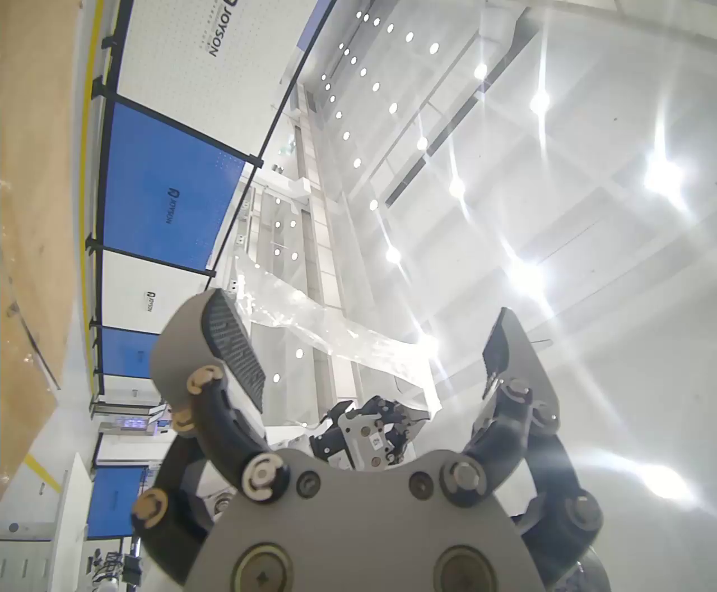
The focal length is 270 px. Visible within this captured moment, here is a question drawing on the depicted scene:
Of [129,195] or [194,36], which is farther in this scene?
[129,195]

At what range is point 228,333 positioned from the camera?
0.313 ft

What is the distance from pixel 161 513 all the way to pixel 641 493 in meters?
5.344

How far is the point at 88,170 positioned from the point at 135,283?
1254 millimetres

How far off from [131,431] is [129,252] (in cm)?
378.2

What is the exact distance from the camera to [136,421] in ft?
14.003

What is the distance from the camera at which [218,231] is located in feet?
8.403

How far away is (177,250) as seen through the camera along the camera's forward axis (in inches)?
103.04

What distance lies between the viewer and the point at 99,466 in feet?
13.144

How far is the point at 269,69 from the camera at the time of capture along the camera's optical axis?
1740 mm

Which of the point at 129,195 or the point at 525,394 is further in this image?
the point at 129,195

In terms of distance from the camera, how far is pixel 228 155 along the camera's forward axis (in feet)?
6.828

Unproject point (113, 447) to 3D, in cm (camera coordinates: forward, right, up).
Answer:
(419.8, -426.2, -255.0)

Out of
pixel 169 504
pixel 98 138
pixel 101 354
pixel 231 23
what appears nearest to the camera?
pixel 169 504

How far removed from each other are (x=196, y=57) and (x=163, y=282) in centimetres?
215.0

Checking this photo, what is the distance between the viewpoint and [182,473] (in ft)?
0.248

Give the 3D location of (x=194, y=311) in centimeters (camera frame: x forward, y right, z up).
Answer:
(8.8, -5.8, -0.5)

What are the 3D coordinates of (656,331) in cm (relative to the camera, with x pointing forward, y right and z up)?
(318.4, 375.7, -46.8)

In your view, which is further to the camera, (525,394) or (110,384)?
(110,384)

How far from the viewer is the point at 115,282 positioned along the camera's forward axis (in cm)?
270.0

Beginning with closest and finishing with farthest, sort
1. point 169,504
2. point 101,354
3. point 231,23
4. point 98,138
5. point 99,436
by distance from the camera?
1. point 169,504
2. point 231,23
3. point 98,138
4. point 101,354
5. point 99,436

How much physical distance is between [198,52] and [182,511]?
2.439 meters

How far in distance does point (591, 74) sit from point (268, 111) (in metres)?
5.143
